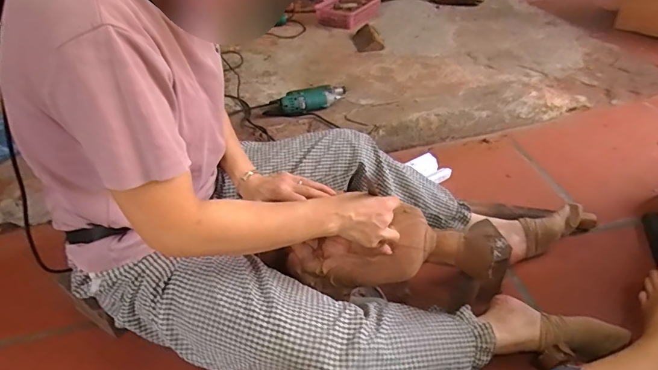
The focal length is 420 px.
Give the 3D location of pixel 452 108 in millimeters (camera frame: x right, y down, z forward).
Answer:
(346, -214, 1186)

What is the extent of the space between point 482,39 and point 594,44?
41.1cm

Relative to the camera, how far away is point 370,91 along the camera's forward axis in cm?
138.8

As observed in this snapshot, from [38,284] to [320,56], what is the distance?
1165mm

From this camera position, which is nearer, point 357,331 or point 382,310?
point 357,331

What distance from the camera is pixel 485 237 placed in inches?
25.50

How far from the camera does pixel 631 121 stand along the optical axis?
47.98 inches

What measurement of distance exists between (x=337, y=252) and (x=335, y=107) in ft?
2.21

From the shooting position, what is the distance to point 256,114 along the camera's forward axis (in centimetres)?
126.0

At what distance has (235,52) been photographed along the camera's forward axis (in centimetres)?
166.7

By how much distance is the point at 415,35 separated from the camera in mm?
1703

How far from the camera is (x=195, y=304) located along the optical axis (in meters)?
0.62

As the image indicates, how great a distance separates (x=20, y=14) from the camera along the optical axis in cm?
45.2

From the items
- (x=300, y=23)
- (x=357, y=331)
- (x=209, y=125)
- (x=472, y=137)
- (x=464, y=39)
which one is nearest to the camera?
(x=357, y=331)

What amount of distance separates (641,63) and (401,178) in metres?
1.18

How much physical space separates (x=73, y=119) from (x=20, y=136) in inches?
5.86

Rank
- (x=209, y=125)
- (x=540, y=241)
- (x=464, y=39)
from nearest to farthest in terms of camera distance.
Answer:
1. (x=209, y=125)
2. (x=540, y=241)
3. (x=464, y=39)

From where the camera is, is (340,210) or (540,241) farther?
(540,241)

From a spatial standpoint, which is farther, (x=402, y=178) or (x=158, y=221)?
(x=402, y=178)

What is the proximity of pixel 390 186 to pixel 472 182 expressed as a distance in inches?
11.28

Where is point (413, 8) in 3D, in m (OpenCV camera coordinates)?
(0.390, -0.815, 1.946)

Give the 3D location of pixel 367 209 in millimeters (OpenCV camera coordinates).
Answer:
(55, 35, 600)

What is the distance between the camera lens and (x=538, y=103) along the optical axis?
1.23 meters
